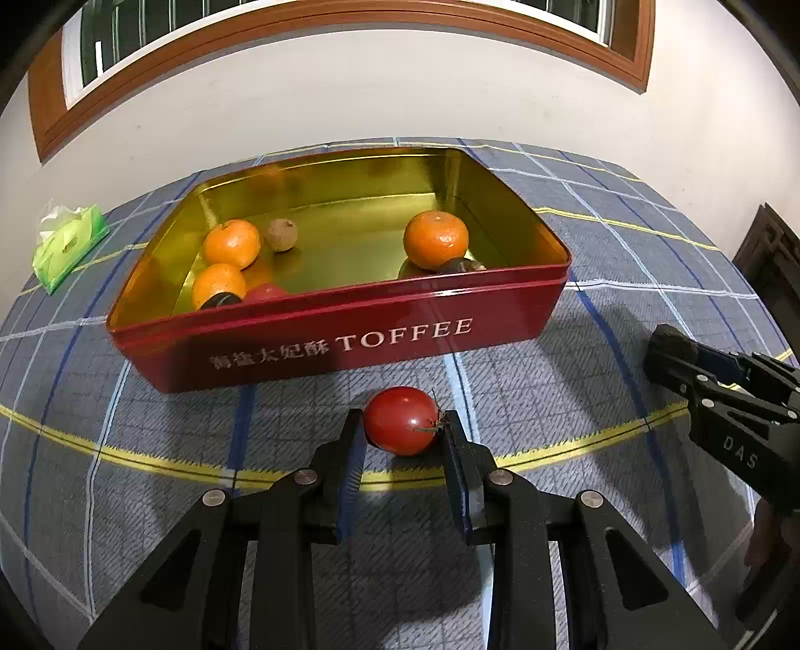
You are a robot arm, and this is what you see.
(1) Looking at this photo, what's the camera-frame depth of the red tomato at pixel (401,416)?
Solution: About 109 millimetres.
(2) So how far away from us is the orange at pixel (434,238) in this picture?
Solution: Estimated at 174 millimetres.
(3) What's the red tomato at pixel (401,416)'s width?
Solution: Just about 27 millimetres.
